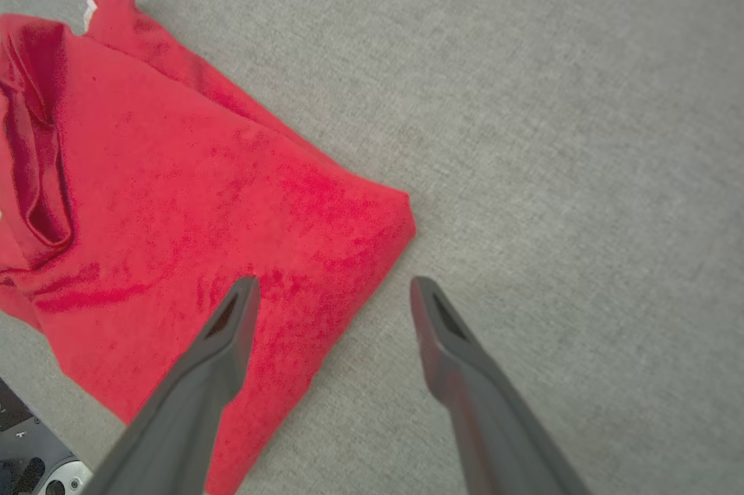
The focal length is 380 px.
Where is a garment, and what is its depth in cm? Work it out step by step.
Position in the image: (184, 207)
Edge pixels: (50, 346), (240, 88)
Span in pixels = sqrt((240 - 50)**2 + (346 - 88)**2) = 320 px
True span ~ 15.4 cm
Distance = focal length * true span / span in pixels = 380 * 15.4 / 320 = 18.3 cm
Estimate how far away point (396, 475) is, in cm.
16.7
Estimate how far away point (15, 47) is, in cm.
17.1
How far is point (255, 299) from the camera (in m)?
0.10
